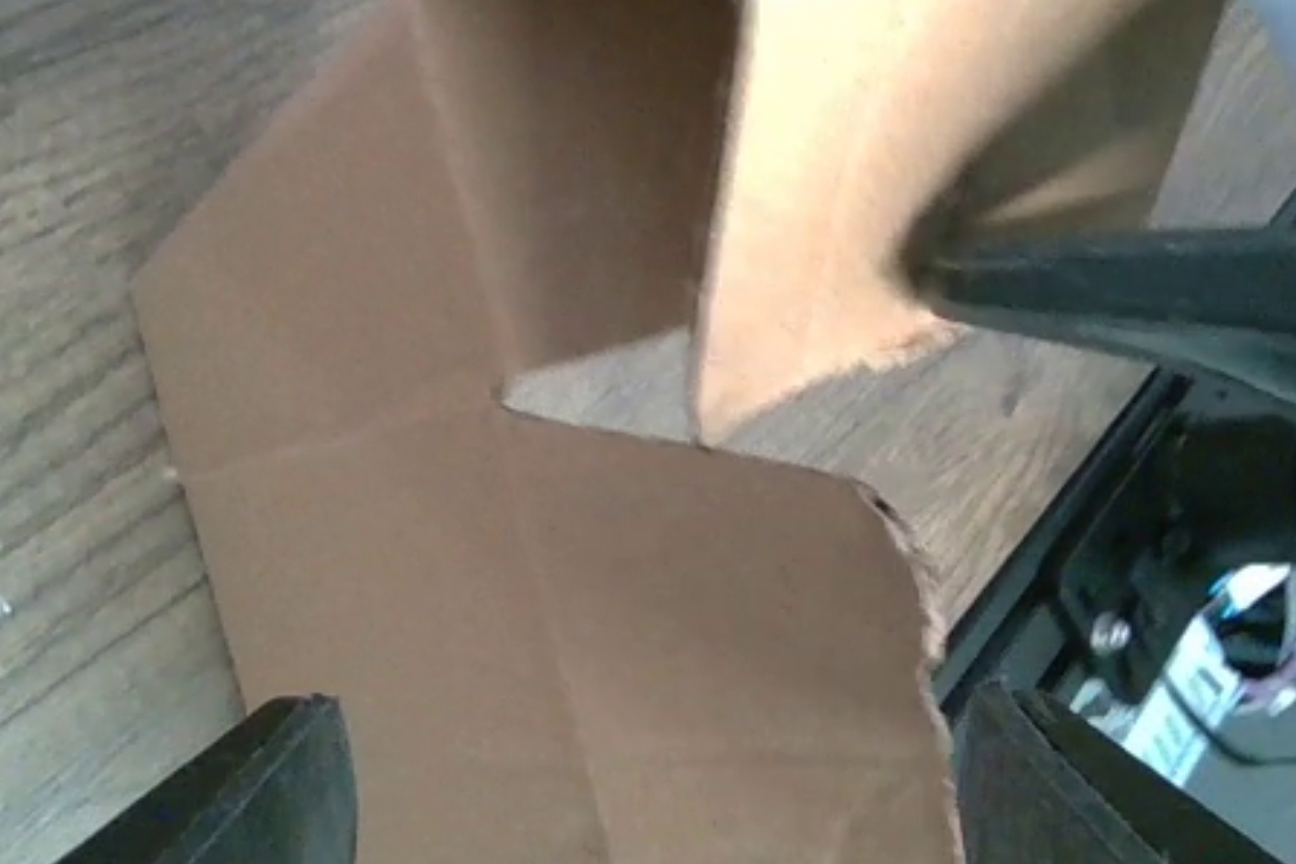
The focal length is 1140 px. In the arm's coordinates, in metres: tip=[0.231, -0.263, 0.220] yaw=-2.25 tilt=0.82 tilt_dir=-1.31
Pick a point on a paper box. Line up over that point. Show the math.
Paper box: pixel (624, 665)
Spot straight below the gripper: (185, 640)
Offset right in the picture: about 0.015 m
Offset up in the picture: about 0.005 m (as if seen from straight overhead; perspective puts the point's pixel below the landing spot)
Picture right, in the arm's axes = (cos(yaw), sin(yaw)) = (cos(-2.25), sin(-2.25)) = (-0.628, -0.778)
Picture up, in the arm's axes = (-sin(yaw), cos(yaw)) = (0.778, -0.628)
Move = offset right * picture right + offset up * picture up = 0.015 * (-0.628, -0.778) + 0.005 * (0.778, -0.628) = (-0.006, -0.015) m
New position = tip + move = (0.231, -0.263) + (-0.006, -0.015) = (0.225, -0.278) m
Distance to move = sqrt((-0.006)^2 + (-0.015)^2) = 0.016 m
Lined up already (within 0.02 m)? 0.016 < 0.02, so yes
